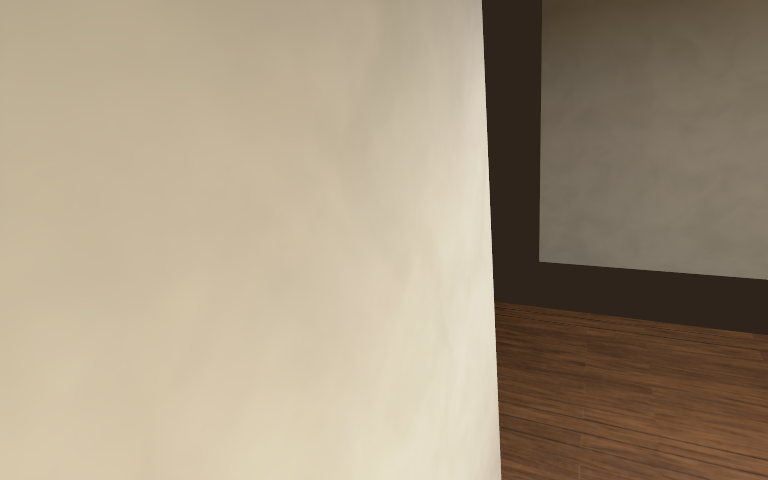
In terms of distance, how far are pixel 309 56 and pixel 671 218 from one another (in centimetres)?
510.8

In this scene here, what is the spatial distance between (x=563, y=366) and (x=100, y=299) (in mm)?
3993

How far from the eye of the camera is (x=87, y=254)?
306mm

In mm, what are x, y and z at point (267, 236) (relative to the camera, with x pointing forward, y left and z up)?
(476, 130, 4)

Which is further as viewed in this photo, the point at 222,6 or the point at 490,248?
the point at 490,248

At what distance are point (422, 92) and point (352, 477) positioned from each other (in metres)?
0.72

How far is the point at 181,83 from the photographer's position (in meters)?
0.37

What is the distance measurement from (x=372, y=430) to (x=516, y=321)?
12.852ft

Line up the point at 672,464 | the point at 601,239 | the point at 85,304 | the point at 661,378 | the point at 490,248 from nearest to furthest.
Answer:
the point at 85,304 → the point at 490,248 → the point at 672,464 → the point at 661,378 → the point at 601,239

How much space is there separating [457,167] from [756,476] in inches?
123.22

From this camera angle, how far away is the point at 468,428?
140.2 centimetres

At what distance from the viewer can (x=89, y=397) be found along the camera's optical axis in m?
0.31

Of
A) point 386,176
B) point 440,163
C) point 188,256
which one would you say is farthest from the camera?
point 440,163

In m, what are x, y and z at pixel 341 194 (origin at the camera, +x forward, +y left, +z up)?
(0.609, 0.061, 0.065)

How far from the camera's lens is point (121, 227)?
0.33 m

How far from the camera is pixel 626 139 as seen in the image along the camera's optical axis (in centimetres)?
438.9

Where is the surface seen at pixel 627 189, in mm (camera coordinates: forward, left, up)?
(4592, -2633, 546)

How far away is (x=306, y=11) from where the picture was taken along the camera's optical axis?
51.3 cm

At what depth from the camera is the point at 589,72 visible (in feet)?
14.00

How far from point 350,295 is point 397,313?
192mm

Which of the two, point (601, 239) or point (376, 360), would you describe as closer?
point (376, 360)

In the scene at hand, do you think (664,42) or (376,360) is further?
(664,42)

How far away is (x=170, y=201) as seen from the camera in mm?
364
